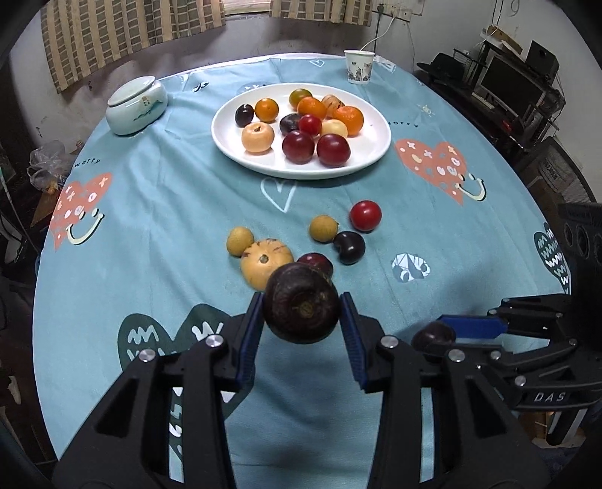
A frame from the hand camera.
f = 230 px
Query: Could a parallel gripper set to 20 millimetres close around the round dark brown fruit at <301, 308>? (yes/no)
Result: No.
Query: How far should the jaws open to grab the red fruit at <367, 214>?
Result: 31 millimetres.
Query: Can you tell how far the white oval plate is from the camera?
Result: 298 millimetres.
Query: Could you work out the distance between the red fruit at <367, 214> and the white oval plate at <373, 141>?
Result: 144 millimetres.
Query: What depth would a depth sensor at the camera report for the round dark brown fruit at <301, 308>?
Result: 107 millimetres.
